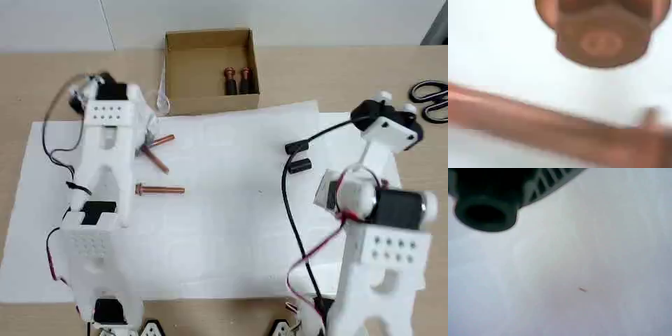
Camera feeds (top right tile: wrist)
Prompt: Estimate the distance between the camera and the point at (654, 56). Give it in inches. Use a full sentence.
Response: The z-distance from the camera to the point at (654, 56) is 6.8 inches.

Prompt: Tell me the distance between the camera and the point at (526, 95). Give it in inches. Use a full sentence.
Response: The point at (526, 95) sits 6.9 inches from the camera.

Prompt: If I'm looking through this camera, how far away is the point at (671, 31)? Give it in inches. Use a full sentence.
Response: Along the camera's viewing axis, the point at (671, 31) is 6.5 inches out.

Prompt: Are the camera and the point at (554, 104) more than 10 inches apart? Return a boolean.
Response: False

Prompt: Please report the distance between the lens and the point at (621, 74). Give it in inches. Use a full sentence.
Response: The point at (621, 74) lies at roughly 7.0 inches from the camera.

